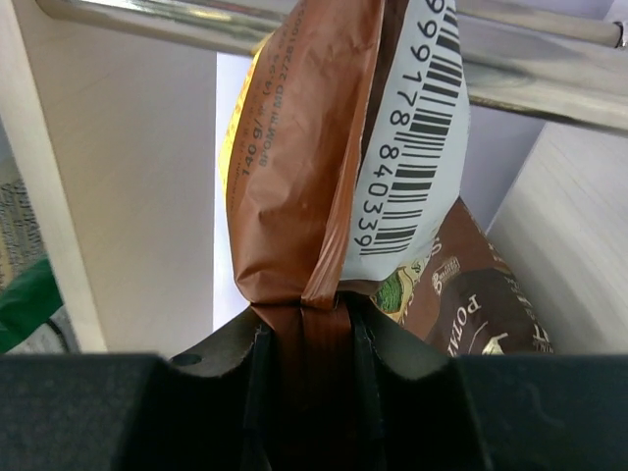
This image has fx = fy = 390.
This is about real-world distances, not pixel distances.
Query: Give me the direct distance from pixel column 599, row 232 to pixel column 198, row 412. Tell me briefly.
Result: 0.265 meters or so.
Query: In this picture, how far from the camera is pixel column 318, row 342? Tell me briefly.
Result: Around 0.096 meters.
Query: How far is pixel column 198, row 412 from me, looking through this camera? Tell me briefly.
Result: Close to 0.049 meters.
Query: Please tell me the depth of pixel column 347, row 204 as seen from the camera. Answer in a sentence.
Result: It's about 0.092 meters away.
Query: Taking pixel column 405, row 44 as the reference, how far behind it is pixel column 457, row 263 in depth? Answer in a sentence.
Result: The gap is 0.214 meters.
Query: Which is further off, pixel column 599, row 232 or pixel column 497, row 280? Answer in a sentence.
Result: Pixel column 497, row 280 is the farther one.
